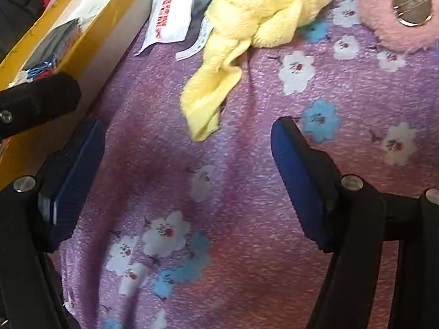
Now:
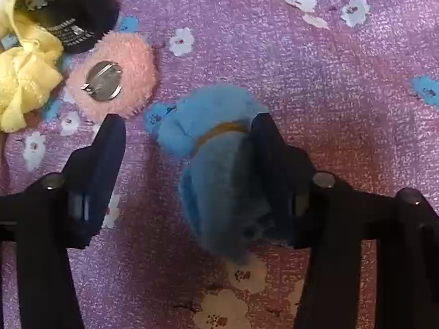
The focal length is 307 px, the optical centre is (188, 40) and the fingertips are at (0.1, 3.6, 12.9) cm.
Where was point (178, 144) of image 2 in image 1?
out of view
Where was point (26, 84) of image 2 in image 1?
out of view
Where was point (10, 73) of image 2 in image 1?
out of view
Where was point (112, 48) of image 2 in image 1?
out of view
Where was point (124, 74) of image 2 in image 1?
[434, 3]
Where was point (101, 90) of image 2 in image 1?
[409, 14]
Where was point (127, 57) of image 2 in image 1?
out of view
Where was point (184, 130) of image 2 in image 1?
out of view
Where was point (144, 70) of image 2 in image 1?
out of view
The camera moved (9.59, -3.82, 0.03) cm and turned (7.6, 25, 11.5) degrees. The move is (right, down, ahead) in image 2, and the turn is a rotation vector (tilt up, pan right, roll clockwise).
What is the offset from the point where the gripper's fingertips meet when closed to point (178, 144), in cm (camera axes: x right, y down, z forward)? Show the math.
Same point in image 1: out of view, so can't triangulate
Depth ~ 12.8 cm
Right of the camera ~ -0.4 cm
Down from the camera ~ 4.5 cm
From the fingertips = (right, down, depth) - fingertips = (-0.4, 4.5, 12.8) - (0.1, 3.6, 12.9) = (-0.5, 0.9, -0.1) cm
If I closed now, would that point be between the fingertips? yes
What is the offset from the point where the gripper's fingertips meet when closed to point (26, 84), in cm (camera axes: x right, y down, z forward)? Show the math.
Same point in image 1: out of view, so can't triangulate
Depth ~ 18.3 cm
Right of the camera ~ -10.9 cm
Down from the camera ~ 3.0 cm
From the fingertips = (right, down, depth) - fingertips = (-10.9, 3.0, 18.3) - (0.1, 3.6, 12.9) = (-11.0, -0.6, 5.4) cm
If I closed now, would that point be between the fingertips? no
